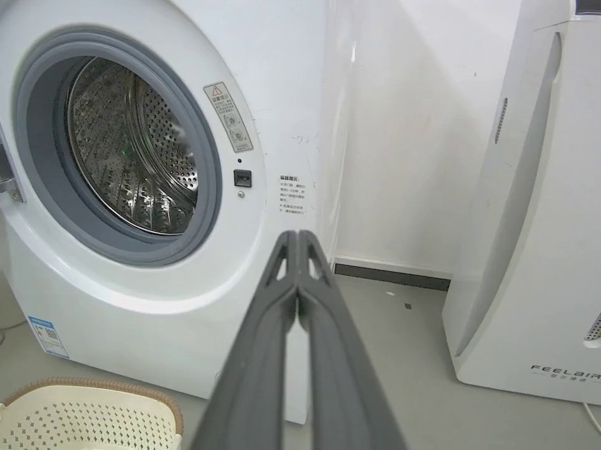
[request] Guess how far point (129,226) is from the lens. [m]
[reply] The depth is 0.571 metres.
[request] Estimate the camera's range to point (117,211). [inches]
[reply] The depth is 23.1 inches.
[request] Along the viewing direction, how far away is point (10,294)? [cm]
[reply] Around 89.7 centimetres.
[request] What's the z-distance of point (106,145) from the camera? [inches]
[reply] 23.6 inches from the camera.
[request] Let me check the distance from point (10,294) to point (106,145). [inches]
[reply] Looks like 27.3 inches.
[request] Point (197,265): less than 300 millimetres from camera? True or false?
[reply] false
